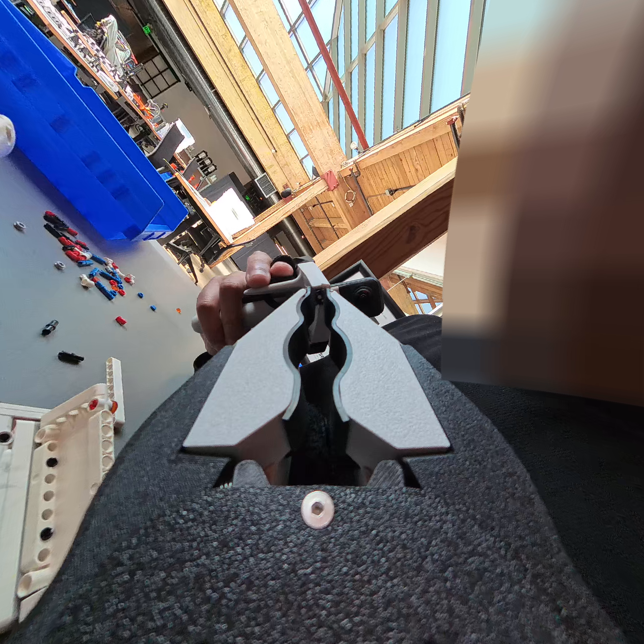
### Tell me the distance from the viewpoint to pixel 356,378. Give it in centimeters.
8.3

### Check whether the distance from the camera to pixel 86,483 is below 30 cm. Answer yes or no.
Yes.

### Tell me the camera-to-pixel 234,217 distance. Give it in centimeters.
372.7

